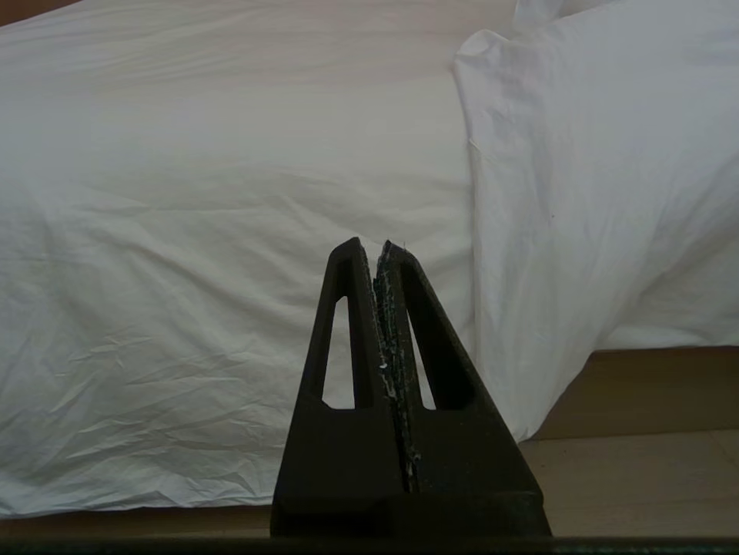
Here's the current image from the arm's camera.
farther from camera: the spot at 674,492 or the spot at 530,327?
spot at 674,492
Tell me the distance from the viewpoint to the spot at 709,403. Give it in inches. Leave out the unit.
35.9
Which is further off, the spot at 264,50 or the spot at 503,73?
spot at 264,50
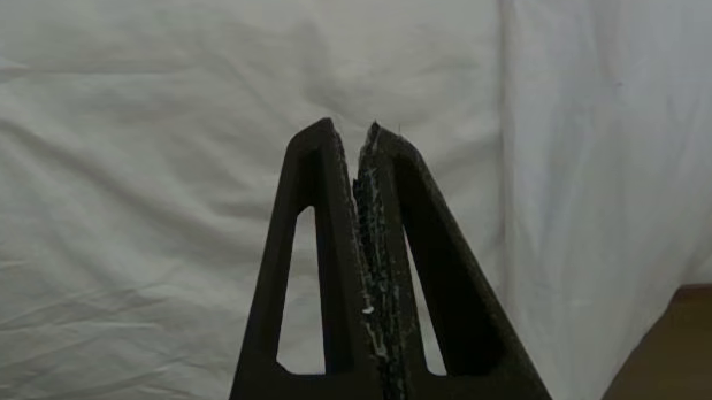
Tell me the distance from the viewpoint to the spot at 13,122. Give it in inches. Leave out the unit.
19.5
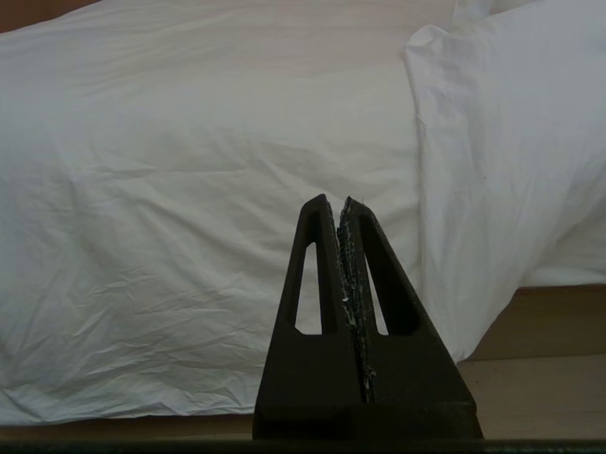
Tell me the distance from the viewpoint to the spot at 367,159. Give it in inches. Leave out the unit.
20.2
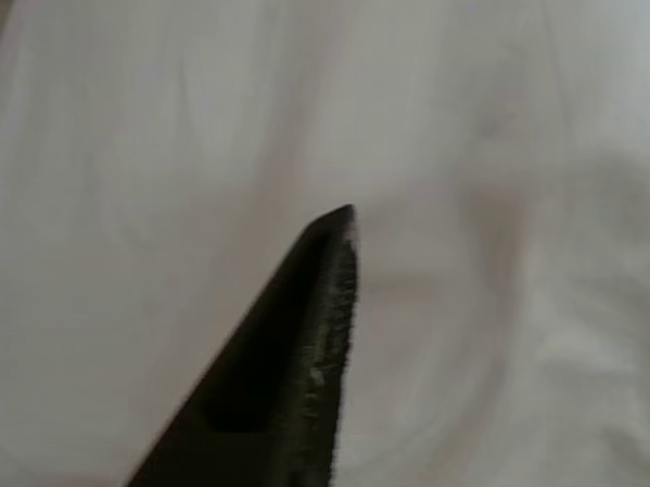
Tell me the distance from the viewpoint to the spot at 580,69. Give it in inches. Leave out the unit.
5.8
